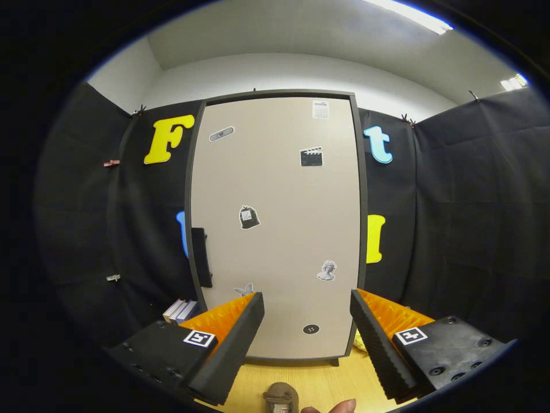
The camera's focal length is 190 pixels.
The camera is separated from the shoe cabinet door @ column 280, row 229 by 14.4 inches.
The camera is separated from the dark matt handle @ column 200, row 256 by 14.6 inches.
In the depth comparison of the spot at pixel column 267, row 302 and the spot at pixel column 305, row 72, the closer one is the spot at pixel column 267, row 302.
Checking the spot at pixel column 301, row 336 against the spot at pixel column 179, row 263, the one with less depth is the spot at pixel column 301, row 336.
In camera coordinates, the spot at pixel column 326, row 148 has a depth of 14.4 inches.
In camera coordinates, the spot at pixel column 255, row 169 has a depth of 14.9 inches.
